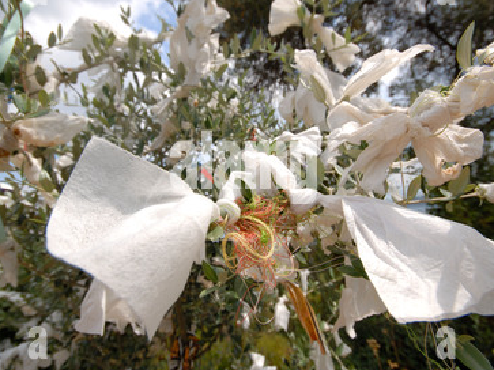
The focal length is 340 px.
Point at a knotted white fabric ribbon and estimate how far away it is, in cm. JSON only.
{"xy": [128, 236], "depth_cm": 23.3}
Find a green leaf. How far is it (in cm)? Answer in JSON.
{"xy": [466, 48], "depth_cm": 31.4}
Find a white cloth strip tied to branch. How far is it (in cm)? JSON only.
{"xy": [324, 33], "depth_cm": 57.9}
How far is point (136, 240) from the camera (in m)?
0.233
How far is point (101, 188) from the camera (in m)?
0.259
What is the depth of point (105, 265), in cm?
21.9
